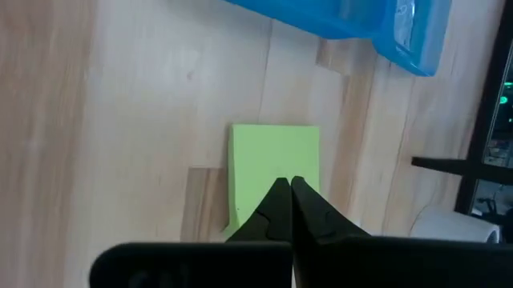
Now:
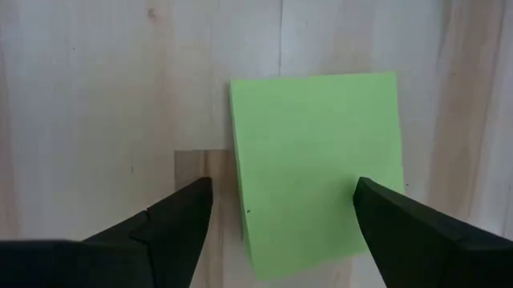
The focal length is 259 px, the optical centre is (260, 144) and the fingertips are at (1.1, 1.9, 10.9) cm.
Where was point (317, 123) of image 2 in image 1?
[276, 154]
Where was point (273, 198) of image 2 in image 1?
[247, 199]
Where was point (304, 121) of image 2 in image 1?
[270, 152]
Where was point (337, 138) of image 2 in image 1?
[285, 163]
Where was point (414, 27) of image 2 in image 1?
[328, 102]
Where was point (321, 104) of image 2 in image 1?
[280, 142]
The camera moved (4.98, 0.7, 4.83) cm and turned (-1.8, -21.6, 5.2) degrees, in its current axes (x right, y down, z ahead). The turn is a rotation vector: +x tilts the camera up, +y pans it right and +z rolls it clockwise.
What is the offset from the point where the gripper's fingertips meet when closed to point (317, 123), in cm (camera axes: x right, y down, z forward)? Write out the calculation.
In image 1: (276, 154)
Lens distortion: small
Corrected for the turn = (276, 154) rotated by (1.8, 21.6, -5.2) degrees = (382, 140)
Shift in x = 382 - 317 = 65 px
Pixels from centre = 382 - 260 = 122 px
Depth = (focal length * move right - pixels from centre * move ahead) / shift = (259 * 4.98 - 122 * 4.83) / 65 = (1289.82 - 589.26) / 65 = 700.56 / 65 = 10.8 cm
Right of the camera = (x - centre x) * depth / focal length = (317 - 260) * 10.8 / 259 = 2.4 cm
Down from the camera = (y - centre y) * depth / focal length = (123 - 144) * 10.8 / 259 = -0.9 cm
Offset = (right, down, depth) - fingertips = (2.4, -0.9, 10.8) - (1.1, 1.9, 10.9) = (1.3, -2.8, -0.1) cm
Between the fingers? no
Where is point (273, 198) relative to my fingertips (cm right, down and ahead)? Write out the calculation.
In image 1: (247, 199)
Lens distortion: small
Corrected for the turn = (247, 199) rotated by (1.8, 21.6, -5.2) degrees = (353, 190)
Shift in x = 353 - 273 = 80 px
Pixels from centre = 353 - 260 = 93 px
Depth = (focal length * move right - pixels from centre * move ahead) / shift = (259 * 4.98 - 93 * 4.83) / 80 = (1289.82 - 449.19) / 80 = 840.63 / 80 = 10.5 cm
Right of the camera = (x - centre x) * depth / focal length = (273 - 260) * 10.5 / 259 = 0.5 cm
Down from the camera = (y - centre y) * depth / focal length = (198 - 144) * 10.5 / 259 = 2.2 cm
Offset = (right, down, depth) - fingertips = (0.5, 2.2, 10.5) - (1.1, 1.9, 10.9) = (-0.6, 0.3, -0.4) cm
Between the fingers? yes
